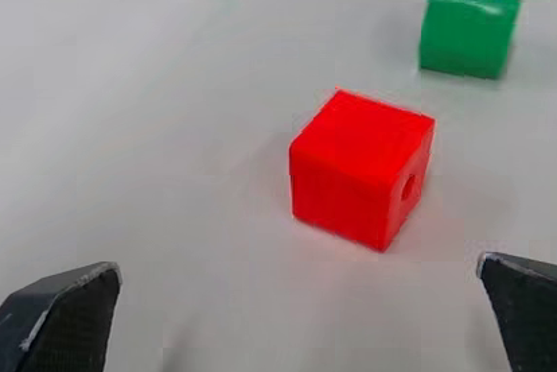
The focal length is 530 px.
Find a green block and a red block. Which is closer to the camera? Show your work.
Green block: at (471, 24), depth ≈ 18.0 cm
Red block: at (362, 167), depth ≈ 13.4 cm
Compare the depths: 13.4 < 18.0
Answer: red block
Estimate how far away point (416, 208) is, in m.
0.156
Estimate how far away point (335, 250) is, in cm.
14.9
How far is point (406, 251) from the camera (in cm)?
14.5
